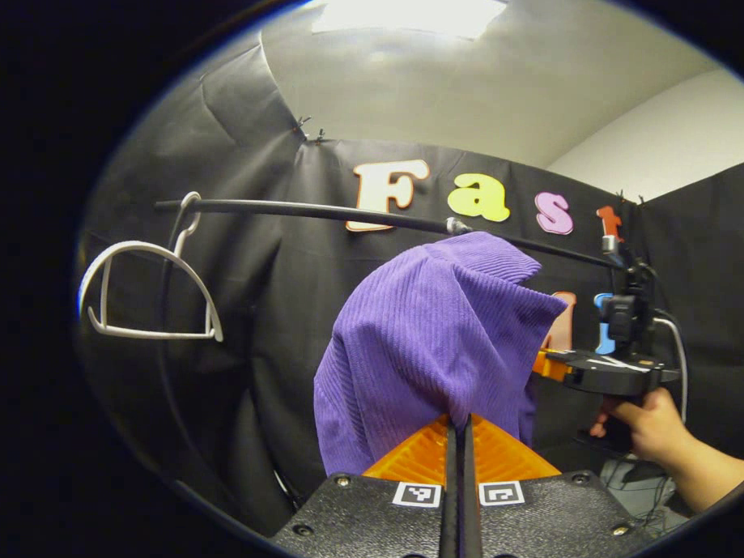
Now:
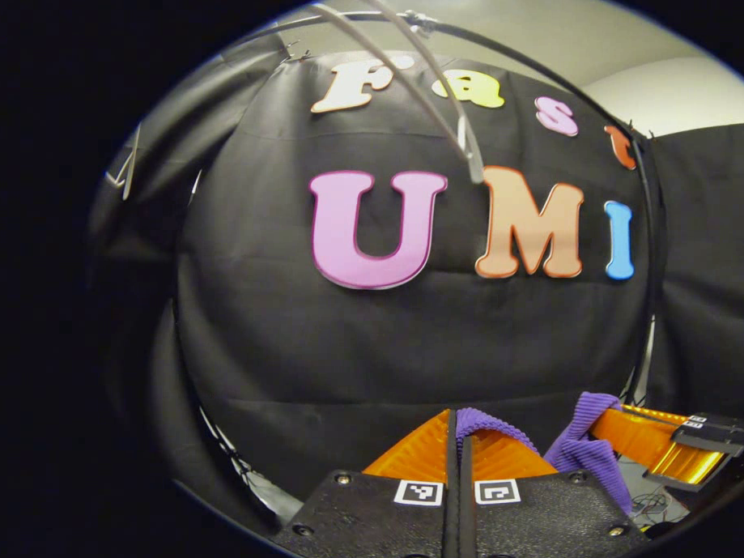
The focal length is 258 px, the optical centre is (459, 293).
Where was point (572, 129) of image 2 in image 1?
[568, 226]
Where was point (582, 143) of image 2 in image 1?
[576, 238]
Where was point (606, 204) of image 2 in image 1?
[596, 297]
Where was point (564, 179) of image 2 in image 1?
[560, 286]
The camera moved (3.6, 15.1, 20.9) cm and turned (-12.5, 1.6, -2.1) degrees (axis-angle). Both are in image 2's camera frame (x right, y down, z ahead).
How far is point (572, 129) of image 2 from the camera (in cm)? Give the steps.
Same point in image 1: (568, 226)
Lens distortion: too large to triangulate
Depth by eye ≈ 67.2 cm
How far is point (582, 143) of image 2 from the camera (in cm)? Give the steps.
Same point in image 1: (576, 238)
Lens distortion: too large to triangulate
Depth by eye ≈ 66.8 cm
